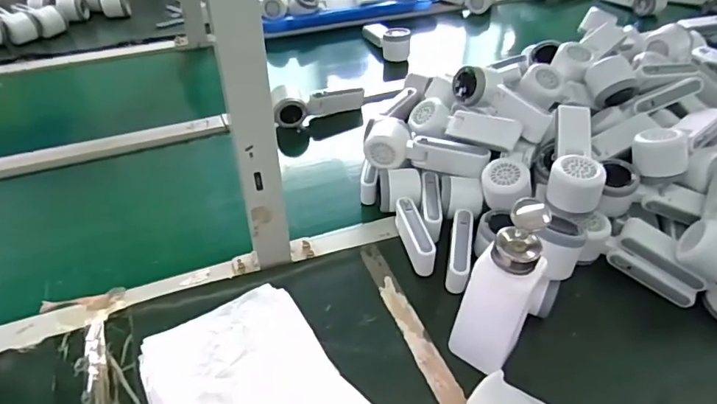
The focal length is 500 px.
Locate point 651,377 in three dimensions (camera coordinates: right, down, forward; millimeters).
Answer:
(303, 181, 519)

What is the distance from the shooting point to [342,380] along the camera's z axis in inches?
18.68

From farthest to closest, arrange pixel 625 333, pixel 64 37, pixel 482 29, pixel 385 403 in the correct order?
pixel 482 29 > pixel 64 37 > pixel 625 333 > pixel 385 403

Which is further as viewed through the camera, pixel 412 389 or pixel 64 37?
pixel 64 37

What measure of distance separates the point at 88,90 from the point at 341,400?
197.2cm

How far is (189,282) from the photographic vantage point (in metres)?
0.599

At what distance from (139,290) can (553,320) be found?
1.566ft

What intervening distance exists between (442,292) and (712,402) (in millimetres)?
287

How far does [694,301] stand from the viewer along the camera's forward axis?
582 millimetres

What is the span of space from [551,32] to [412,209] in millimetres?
1034

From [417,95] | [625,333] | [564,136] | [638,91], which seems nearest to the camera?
[625,333]

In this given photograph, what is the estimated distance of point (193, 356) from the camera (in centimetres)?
45.6

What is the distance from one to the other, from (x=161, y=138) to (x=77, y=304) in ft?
1.121

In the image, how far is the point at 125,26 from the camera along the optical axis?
1.207m

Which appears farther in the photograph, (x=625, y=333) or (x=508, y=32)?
(x=508, y=32)

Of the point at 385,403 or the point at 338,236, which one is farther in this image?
the point at 338,236

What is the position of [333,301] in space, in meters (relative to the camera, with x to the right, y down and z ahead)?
(-0.029, 0.114, 0.572)

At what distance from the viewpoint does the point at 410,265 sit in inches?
24.23

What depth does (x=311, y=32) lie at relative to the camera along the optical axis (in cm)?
116.7

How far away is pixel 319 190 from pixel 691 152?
480 mm

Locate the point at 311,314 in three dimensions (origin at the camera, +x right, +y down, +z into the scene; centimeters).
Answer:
(-5.2, 12.4, 55.4)

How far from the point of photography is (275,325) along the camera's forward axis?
0.490m

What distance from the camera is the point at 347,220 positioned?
702mm
